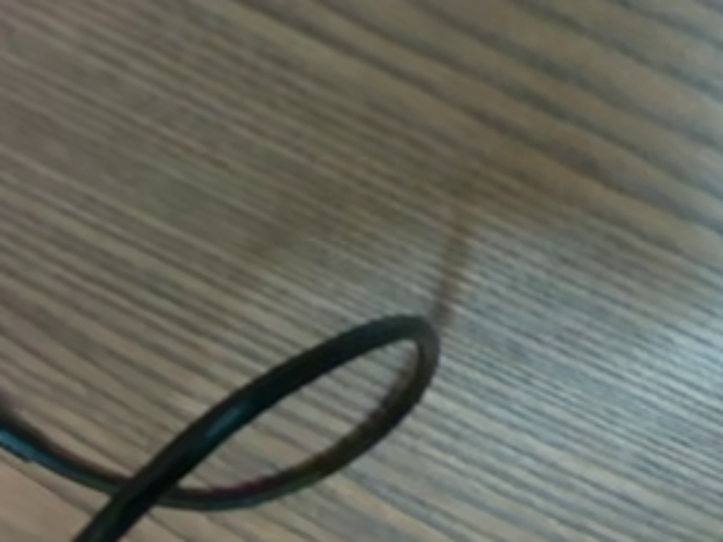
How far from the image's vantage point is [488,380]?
0.672 feet

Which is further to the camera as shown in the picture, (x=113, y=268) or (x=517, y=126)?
(x=113, y=268)

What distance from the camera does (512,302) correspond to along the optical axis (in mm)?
198

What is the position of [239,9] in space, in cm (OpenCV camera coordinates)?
(-2.6, -5.9, 19.7)

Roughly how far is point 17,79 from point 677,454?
0.182m

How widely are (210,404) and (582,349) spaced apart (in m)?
0.097

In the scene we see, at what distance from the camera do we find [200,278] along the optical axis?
217mm

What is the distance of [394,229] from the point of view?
20.1 cm

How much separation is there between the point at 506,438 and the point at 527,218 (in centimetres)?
5.6

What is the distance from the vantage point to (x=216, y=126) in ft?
0.674

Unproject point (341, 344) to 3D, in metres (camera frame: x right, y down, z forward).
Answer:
(-0.004, 0.018, 0.212)

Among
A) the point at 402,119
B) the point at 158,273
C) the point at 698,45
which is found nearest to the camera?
the point at 698,45

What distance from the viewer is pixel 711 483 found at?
0.648ft

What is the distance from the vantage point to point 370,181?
0.654ft

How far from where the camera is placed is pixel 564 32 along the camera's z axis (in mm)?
180

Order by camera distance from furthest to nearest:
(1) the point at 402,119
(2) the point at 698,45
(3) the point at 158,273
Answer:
(3) the point at 158,273 → (1) the point at 402,119 → (2) the point at 698,45

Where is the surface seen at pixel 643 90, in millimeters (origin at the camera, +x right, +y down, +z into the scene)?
(61, -39, 178)

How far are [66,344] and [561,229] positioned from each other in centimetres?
13.2

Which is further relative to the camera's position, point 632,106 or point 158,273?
point 158,273

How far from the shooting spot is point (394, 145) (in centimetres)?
19.6

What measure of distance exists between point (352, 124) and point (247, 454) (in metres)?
0.091

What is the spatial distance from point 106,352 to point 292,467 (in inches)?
2.23

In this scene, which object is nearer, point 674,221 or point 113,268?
point 674,221
